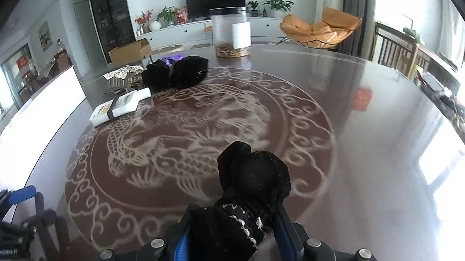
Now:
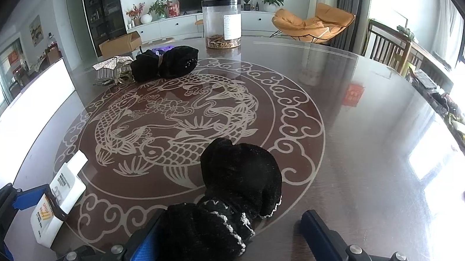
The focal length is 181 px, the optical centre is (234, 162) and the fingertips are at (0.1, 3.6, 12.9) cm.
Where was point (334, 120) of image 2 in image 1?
[344, 127]
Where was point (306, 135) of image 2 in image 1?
[316, 146]
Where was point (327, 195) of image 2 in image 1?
[336, 206]
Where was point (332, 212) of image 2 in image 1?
[341, 224]
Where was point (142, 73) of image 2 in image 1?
[153, 83]
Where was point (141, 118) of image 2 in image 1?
[153, 128]
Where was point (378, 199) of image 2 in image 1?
[387, 209]
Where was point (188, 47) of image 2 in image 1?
[198, 57]
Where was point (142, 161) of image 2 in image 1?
[155, 171]
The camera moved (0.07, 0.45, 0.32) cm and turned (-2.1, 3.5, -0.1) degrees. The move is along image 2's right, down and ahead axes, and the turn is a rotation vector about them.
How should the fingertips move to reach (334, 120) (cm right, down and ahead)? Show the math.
In image 1: (344, 127)
Lens distortion: too large to triangulate
Depth ≈ 18.6 cm
Right of the camera ≈ 11.9 cm
Down from the camera ≈ -4.9 cm
From the fingertips = (right, down, depth) - fingertips = (11.9, -4.9, 18.6) - (0.1, 3.6, 12.9) = (11.8, -8.5, 5.7) cm
Would closing now pinch that exact spot? no
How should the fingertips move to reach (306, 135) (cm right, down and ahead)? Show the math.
In image 1: (316, 146)
Lens distortion: small
Without the rotation = (316, 146) rotated by (2.1, -3.5, 0.1) degrees = (303, 140)
Disparity in y = 140 - 135 = 5 px, too small to triangulate
Depth ≈ 17.0 cm
Right of the camera ≈ 7.2 cm
Down from the camera ≈ -2.6 cm
From the fingertips = (right, down, depth) - fingertips = (7.2, -2.6, 17.0) - (0.1, 3.6, 12.9) = (7.1, -6.2, 4.1) cm
Would closing now pinch that exact spot? no
